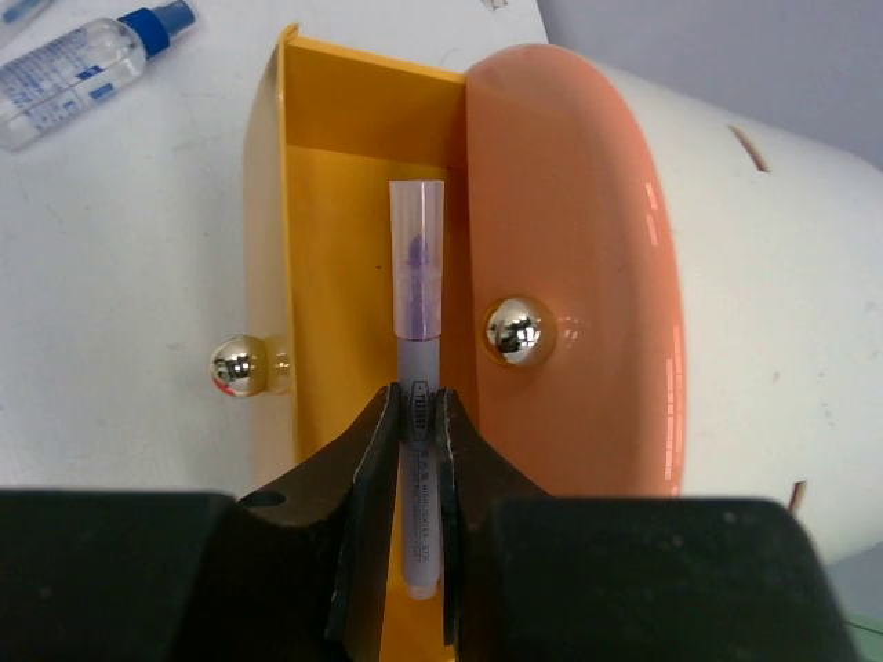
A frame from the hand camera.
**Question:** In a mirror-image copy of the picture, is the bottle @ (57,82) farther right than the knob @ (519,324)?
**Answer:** yes

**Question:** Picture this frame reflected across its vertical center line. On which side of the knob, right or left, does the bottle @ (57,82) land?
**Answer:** right

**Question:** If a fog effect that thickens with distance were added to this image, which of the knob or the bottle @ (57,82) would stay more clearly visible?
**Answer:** the knob

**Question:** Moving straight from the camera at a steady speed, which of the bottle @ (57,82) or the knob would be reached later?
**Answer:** the bottle

